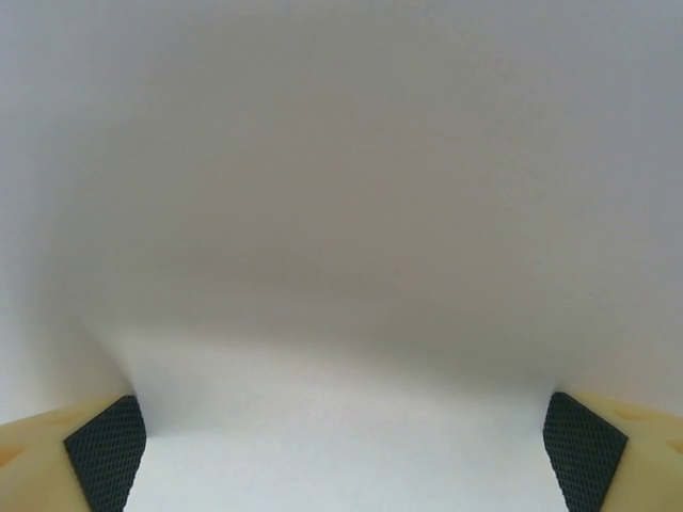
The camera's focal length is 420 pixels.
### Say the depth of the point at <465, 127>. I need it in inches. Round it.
Its depth is about 3 inches.

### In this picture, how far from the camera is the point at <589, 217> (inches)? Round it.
Somewhere near 3 inches.

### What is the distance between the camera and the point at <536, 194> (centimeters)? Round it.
It's 7 centimeters away.

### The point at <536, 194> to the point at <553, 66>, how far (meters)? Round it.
Roughly 0.02 meters in a straight line.

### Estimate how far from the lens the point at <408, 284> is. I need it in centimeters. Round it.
I'd estimate 8 centimeters.

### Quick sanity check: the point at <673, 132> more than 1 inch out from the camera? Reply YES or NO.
YES

